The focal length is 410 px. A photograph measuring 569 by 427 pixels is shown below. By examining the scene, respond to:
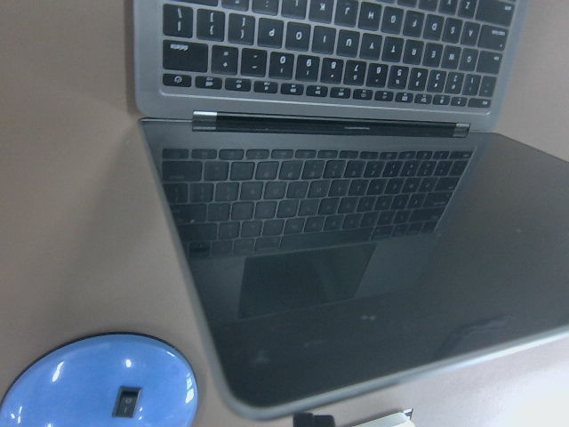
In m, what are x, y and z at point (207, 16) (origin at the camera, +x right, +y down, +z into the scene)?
(-0.045, -0.117, 0.242)

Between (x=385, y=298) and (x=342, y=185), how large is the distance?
8.6 cm

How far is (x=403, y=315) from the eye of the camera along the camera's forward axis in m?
0.129

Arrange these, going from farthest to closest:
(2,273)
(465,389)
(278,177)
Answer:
(465,389), (2,273), (278,177)

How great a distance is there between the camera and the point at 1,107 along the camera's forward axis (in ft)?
0.737

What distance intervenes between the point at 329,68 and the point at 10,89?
0.192 metres

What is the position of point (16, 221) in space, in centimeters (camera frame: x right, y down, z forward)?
(-16.1, 0.4, 24.8)

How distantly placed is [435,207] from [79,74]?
0.207m

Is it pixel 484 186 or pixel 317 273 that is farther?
pixel 484 186

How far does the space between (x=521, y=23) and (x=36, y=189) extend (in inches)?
15.10

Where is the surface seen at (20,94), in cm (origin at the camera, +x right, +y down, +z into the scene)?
(-14.5, -6.7, 22.6)

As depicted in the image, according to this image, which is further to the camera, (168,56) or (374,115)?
(374,115)

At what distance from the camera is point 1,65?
0.218m

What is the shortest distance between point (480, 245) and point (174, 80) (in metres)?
0.190

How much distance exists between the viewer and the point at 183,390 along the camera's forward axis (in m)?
0.331

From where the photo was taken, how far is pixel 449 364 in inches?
4.50

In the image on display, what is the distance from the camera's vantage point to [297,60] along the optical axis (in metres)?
0.273

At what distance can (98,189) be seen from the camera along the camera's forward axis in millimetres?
260

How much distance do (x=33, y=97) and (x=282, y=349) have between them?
0.209 metres

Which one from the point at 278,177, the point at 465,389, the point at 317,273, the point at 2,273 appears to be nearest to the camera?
the point at 317,273

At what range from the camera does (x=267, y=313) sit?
12.2cm

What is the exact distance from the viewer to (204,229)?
156 millimetres
